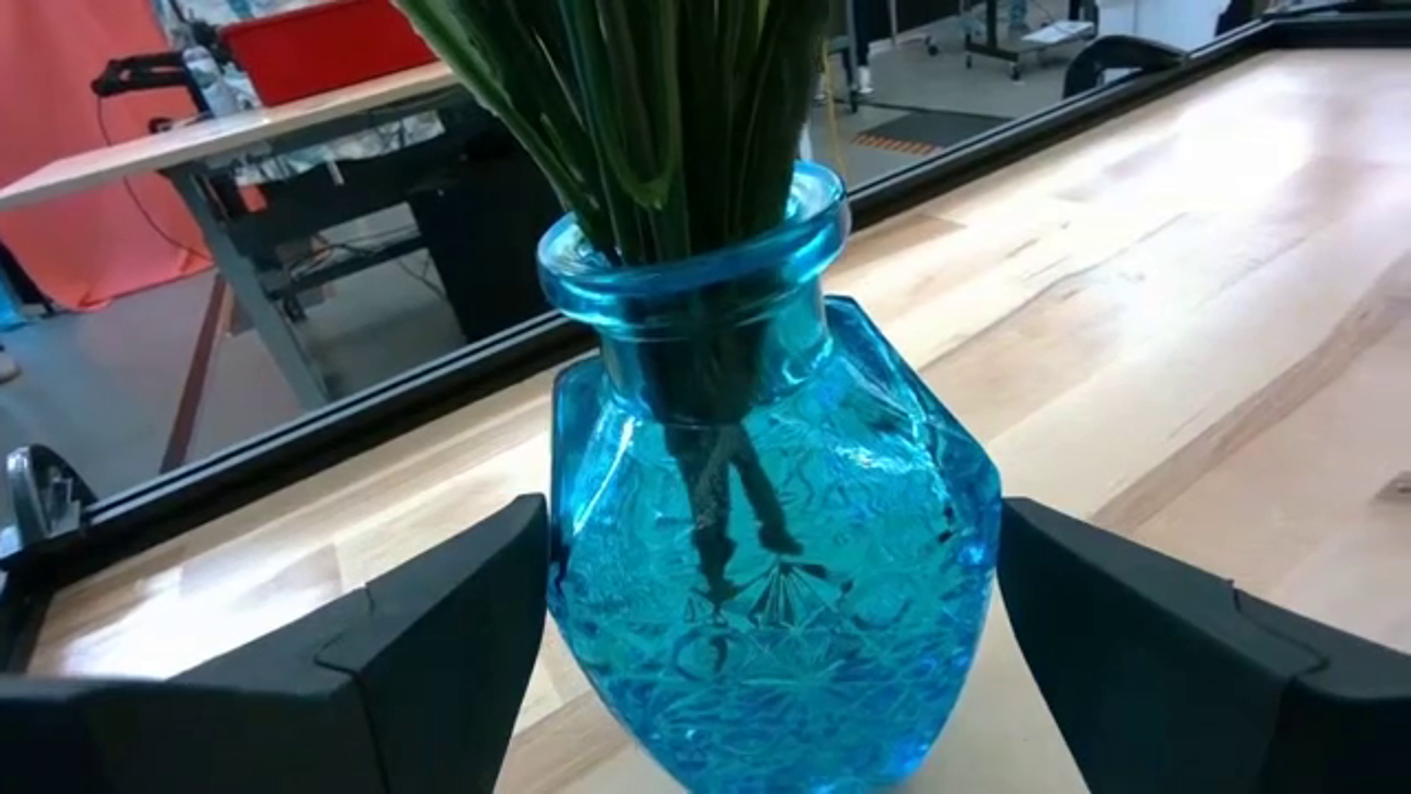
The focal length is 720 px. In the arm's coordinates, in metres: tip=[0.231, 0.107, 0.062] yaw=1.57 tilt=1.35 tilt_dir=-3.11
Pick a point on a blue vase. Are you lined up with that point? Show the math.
Blue vase: at (777, 484)
Where the gripper would land if it went straight down: (777, 528)
Offset right in the image ≈ 0.001 m
Offset up in the image ≈ -0.008 m (measured parallel to the ground, though from here the point appears above the landing spot)
Image right, in the arm's axes = (cos(yaw), sin(yaw)) = (cos(1.57), sin(1.57)) = (0.001, 1.000)
Image up, in the arm's axes = (-sin(yaw), cos(yaw)) = (-1.000, 0.001)
Move = offset right × image right + offset up × image up = 0.001 × (0.001, 1.000) + (-0.008) × (-1.000, 0.001) = (0.008, 0.001) m
Target = tip + move = (0.231, 0.107) + (0.008, 0.001) = (0.239, 0.108) m
Distance to move = √(0.008² + 0.001²) = 0.008 m
Lined up (within 0.02 m)? 0.008 < 0.02, so yes
